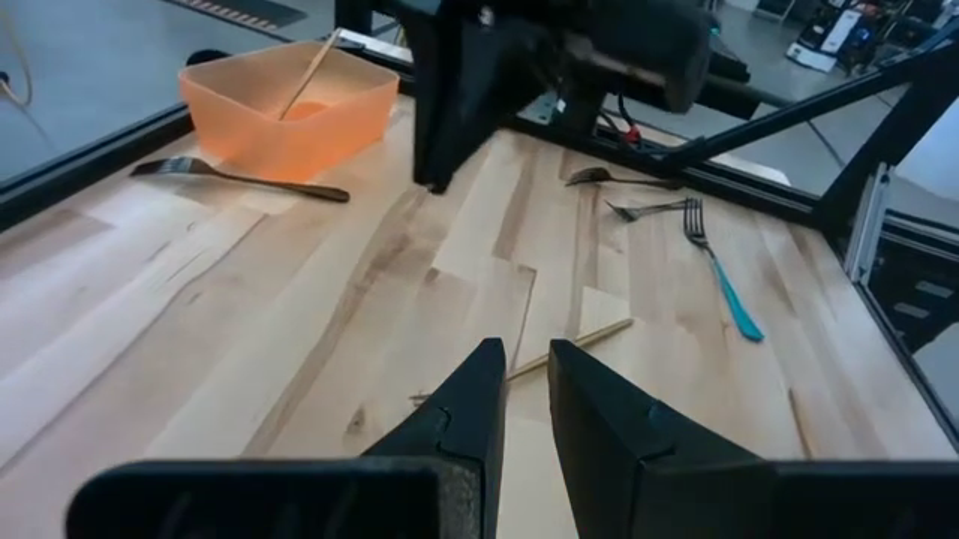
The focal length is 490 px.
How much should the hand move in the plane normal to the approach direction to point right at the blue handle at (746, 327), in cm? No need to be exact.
Right by 23 cm and down by 14 cm.
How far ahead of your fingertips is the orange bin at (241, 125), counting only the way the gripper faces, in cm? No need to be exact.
33 cm.
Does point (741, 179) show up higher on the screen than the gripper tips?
Yes.
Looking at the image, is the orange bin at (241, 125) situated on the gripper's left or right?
Left.
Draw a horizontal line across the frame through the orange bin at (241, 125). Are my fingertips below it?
Yes.
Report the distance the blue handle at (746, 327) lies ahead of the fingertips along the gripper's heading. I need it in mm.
303 mm.
